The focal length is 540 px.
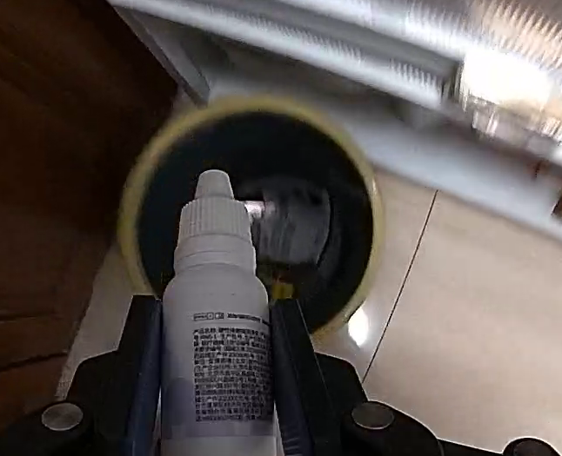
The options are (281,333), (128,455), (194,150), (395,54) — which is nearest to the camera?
(128,455)

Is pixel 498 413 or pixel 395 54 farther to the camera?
pixel 498 413

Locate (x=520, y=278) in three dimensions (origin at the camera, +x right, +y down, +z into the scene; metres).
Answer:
(0.322, 0.072, 0.660)

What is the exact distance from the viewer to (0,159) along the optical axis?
39.8 cm

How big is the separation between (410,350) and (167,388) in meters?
0.616

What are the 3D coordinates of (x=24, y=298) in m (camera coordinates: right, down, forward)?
(-0.267, 0.079, 0.512)

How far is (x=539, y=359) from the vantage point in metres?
0.654

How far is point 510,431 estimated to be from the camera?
2.152 ft

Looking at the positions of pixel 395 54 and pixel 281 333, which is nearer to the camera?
pixel 281 333

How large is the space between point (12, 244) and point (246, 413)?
0.432 metres

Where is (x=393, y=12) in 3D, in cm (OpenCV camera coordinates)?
(7.0, -12.5, 29.1)

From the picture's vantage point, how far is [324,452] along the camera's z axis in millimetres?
76

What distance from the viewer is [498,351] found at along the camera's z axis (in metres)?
0.662

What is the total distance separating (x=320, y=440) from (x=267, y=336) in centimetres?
3.9

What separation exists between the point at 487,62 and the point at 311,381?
0.880ft

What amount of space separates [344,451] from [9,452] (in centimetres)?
5.0

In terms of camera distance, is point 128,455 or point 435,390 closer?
point 128,455

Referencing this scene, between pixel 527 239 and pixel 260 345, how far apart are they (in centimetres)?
64.3

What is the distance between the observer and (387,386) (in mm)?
677

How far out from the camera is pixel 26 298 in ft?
1.694

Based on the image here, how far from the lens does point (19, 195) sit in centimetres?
44.2

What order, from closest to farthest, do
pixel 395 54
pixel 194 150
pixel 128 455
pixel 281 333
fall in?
1. pixel 128 455
2. pixel 281 333
3. pixel 395 54
4. pixel 194 150

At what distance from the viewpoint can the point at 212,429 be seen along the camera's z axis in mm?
100
